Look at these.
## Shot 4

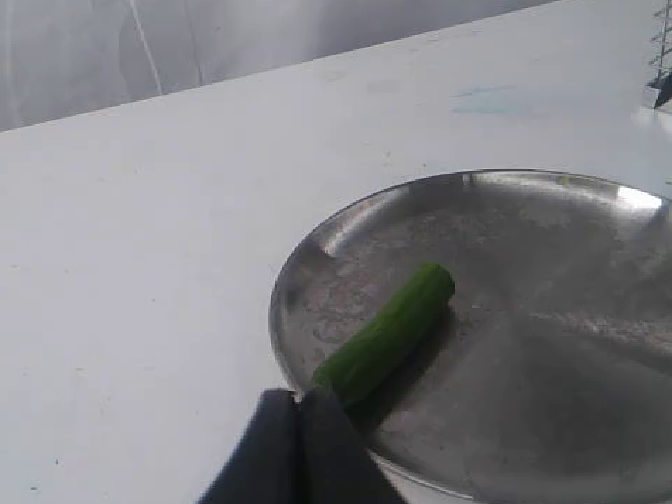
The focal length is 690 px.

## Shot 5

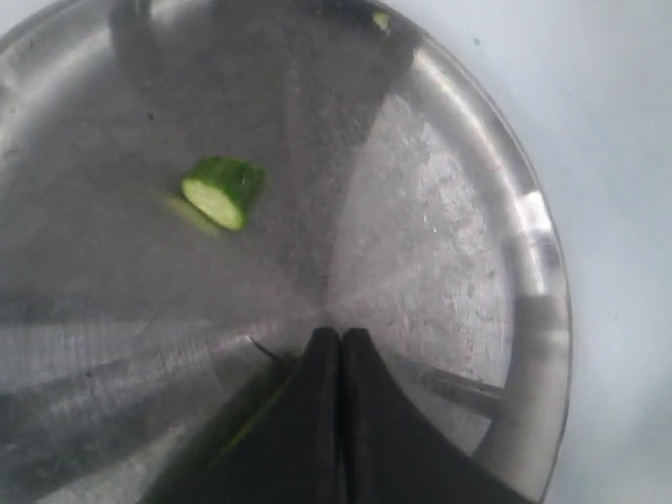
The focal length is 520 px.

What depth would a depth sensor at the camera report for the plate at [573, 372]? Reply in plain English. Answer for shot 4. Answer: 13.4 inches, roughly.
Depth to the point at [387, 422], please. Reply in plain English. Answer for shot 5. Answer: The camera is 3.1 inches from the point at [387, 422].
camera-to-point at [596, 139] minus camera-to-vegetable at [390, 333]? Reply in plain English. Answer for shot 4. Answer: It's 7.7 inches deeper.
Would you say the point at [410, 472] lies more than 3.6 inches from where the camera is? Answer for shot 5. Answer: no
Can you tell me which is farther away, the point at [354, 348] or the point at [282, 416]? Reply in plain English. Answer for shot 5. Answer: The point at [354, 348] is more distant.
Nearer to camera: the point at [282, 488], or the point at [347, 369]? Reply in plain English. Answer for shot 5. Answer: That's the point at [282, 488].
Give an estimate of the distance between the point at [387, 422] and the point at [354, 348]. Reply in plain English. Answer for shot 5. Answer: Straight line: 1.0 inches.
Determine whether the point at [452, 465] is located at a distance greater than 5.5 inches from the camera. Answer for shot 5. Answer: no
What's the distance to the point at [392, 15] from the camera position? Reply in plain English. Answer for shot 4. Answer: About 32.0 inches.
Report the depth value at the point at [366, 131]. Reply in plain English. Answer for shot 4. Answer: Around 23.2 inches.
